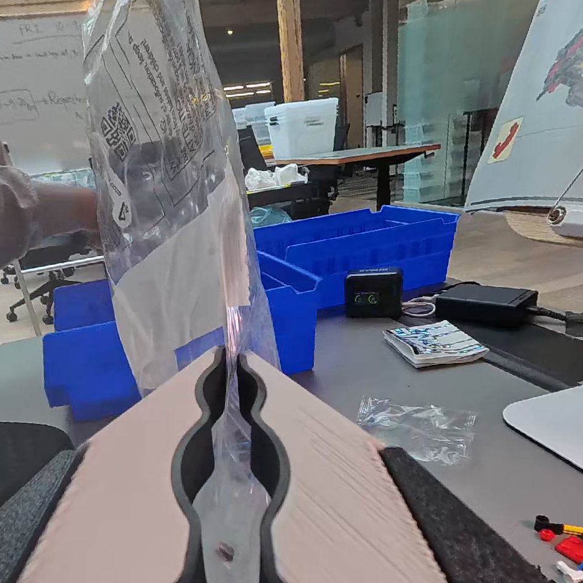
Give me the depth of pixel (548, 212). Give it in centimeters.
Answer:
Roughly 41.4 cm.
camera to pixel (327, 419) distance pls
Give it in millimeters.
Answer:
I'd estimate 103 mm.
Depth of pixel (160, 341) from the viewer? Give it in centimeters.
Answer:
Looks like 15.5 cm.
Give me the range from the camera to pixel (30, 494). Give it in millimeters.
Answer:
Looks like 75 mm.
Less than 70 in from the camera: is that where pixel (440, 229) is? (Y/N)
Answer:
Y
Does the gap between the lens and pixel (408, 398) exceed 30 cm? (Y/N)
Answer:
Y
